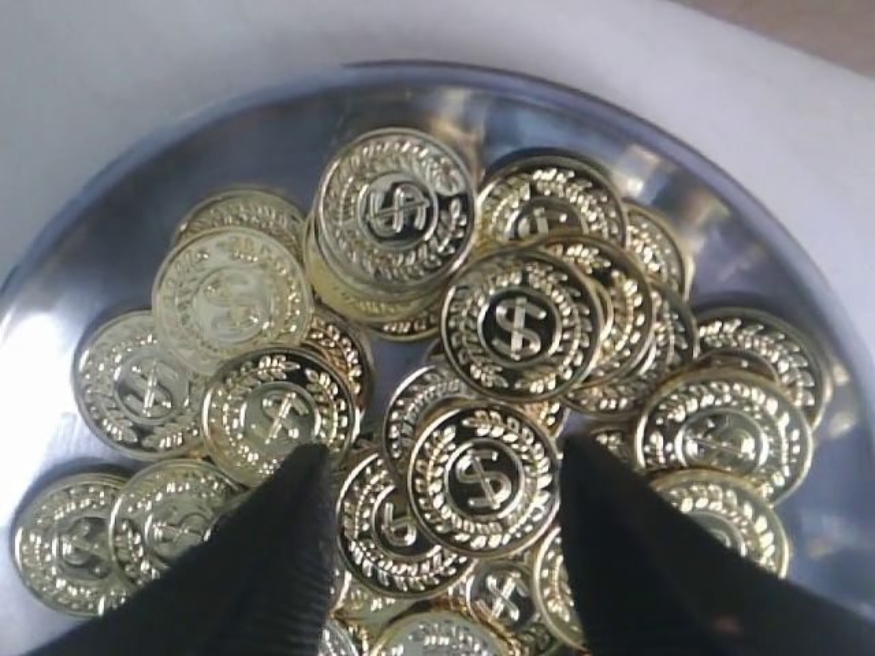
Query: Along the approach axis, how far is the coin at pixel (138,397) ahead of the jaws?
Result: Roughly 3.9 cm ahead of the tips.
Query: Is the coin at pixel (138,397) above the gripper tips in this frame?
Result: Yes.
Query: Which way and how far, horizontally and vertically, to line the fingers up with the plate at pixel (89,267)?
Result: About 7.9 cm left and 2.7 cm up.
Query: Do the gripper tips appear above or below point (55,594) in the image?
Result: In the image, the gripper tips are above point (55,594).
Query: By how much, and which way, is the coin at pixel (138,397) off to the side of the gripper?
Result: Roughly 6.9 cm left.
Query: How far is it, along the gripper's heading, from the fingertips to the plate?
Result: Looks like 4.6 cm.
